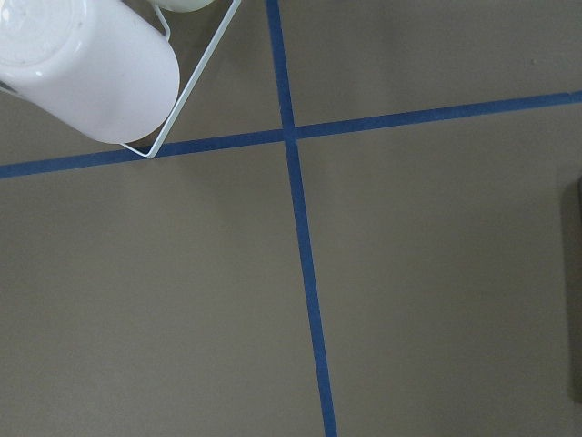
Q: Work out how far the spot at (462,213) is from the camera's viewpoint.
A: It's roughly 353 millimetres from the lens.
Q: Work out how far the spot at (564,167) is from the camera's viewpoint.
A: It's roughly 354 millimetres from the lens.
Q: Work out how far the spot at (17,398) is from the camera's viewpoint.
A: It's roughly 348 millimetres from the lens.
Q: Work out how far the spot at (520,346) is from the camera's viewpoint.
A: It's roughly 362 millimetres from the lens.
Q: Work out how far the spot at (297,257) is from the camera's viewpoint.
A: It's roughly 350 millimetres from the lens.
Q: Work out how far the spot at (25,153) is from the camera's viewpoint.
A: It's roughly 335 millimetres from the lens.
